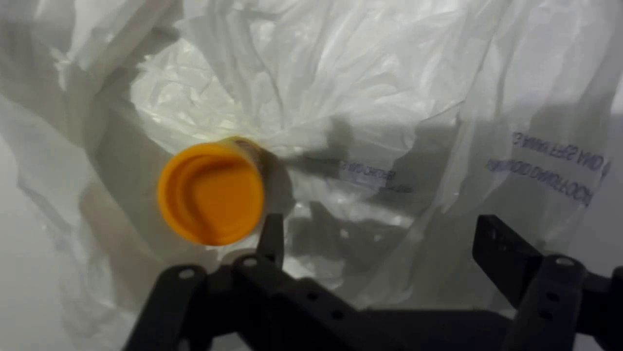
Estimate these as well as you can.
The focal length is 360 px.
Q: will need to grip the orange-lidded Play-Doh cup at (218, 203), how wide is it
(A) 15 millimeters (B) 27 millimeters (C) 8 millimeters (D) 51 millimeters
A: (D) 51 millimeters
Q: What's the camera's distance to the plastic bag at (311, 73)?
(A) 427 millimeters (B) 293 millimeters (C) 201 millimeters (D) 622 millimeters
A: (C) 201 millimeters
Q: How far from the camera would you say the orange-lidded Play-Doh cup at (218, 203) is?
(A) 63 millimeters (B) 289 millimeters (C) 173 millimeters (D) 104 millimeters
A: (C) 173 millimeters
